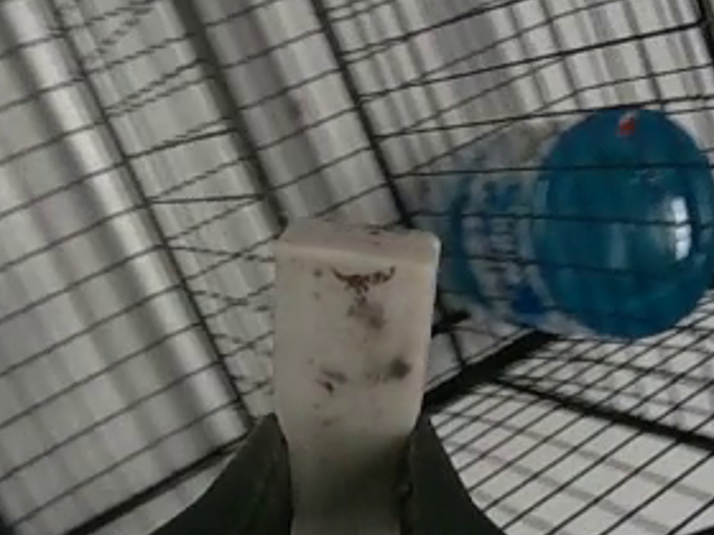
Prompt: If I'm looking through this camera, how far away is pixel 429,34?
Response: About 36.1 cm.

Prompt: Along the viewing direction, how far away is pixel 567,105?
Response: About 38.5 cm.

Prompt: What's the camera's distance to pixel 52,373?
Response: About 31.7 cm.

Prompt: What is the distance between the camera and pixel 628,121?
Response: About 27.2 cm.

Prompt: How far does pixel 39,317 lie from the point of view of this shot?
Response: About 31.5 cm.

